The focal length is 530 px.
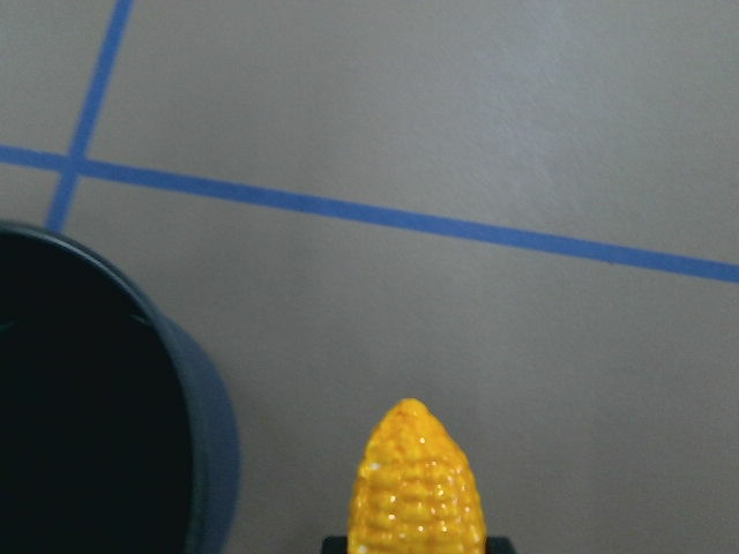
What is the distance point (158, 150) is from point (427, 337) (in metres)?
0.193

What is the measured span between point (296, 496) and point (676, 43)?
14.02 inches

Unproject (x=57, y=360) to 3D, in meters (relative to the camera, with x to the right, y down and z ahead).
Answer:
(-0.165, 0.045, 0.281)

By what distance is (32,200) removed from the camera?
31.0 centimetres

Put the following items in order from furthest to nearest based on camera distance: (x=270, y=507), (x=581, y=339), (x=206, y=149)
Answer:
1. (x=206, y=149)
2. (x=581, y=339)
3. (x=270, y=507)

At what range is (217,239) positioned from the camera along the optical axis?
12.02 inches

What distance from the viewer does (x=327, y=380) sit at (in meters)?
0.285

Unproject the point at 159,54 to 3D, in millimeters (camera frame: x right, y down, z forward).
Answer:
(-134, -141, 340)

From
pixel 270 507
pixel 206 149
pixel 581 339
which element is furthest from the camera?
pixel 206 149

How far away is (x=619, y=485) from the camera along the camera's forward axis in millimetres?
269

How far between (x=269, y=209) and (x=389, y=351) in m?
0.108

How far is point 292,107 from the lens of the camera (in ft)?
1.085

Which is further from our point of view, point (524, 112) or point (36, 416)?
point (524, 112)

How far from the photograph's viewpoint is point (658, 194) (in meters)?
0.310

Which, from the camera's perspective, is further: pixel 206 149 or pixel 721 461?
pixel 206 149

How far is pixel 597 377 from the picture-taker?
0.283 meters

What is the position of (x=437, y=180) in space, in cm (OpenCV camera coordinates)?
(4.0, -5.6, 31.6)

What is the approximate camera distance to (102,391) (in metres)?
0.278

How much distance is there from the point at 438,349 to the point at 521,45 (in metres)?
0.202

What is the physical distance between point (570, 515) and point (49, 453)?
0.268 metres

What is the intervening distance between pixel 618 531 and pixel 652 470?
35 mm

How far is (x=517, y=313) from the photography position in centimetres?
29.4

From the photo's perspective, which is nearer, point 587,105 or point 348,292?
point 348,292
